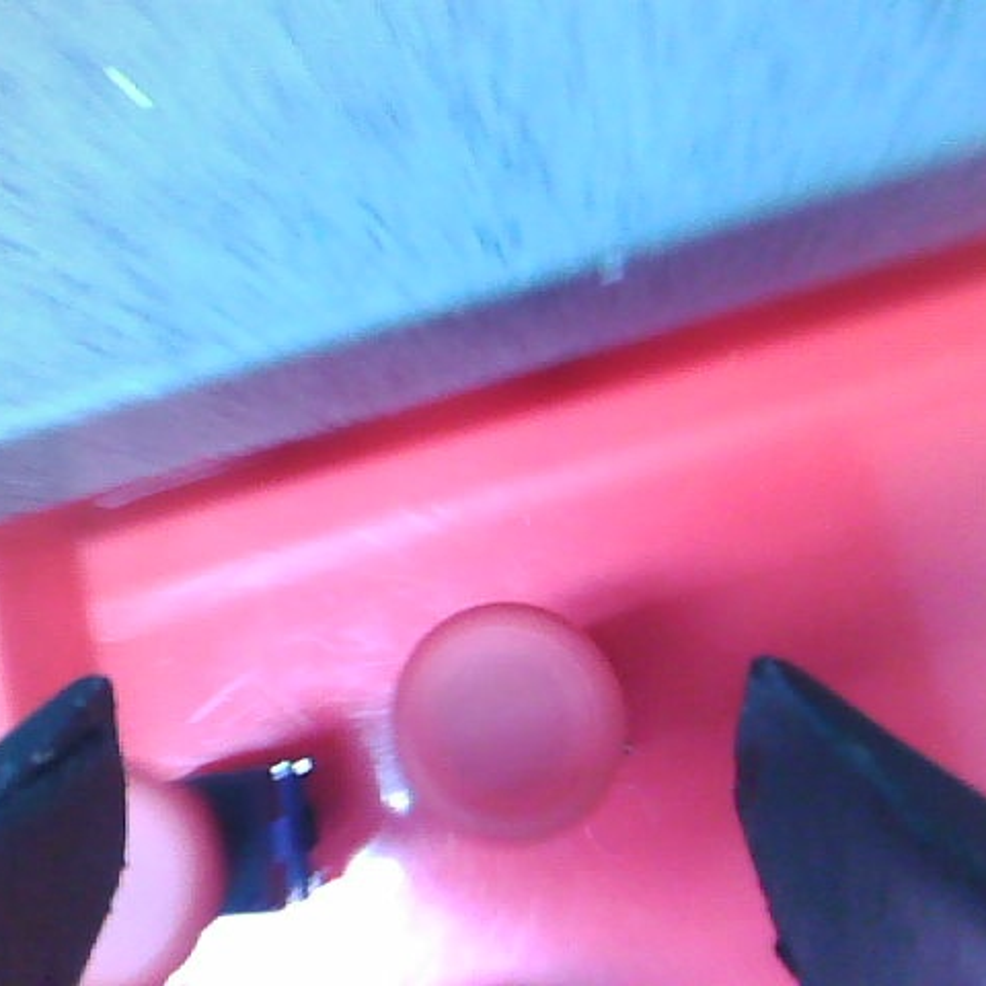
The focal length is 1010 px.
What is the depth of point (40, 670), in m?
0.234
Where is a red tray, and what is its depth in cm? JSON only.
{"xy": [804, 494], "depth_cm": 23.9}
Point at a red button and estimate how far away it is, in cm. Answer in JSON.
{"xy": [510, 715], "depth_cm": 16.4}
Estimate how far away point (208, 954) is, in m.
0.233
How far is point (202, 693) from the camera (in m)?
0.247
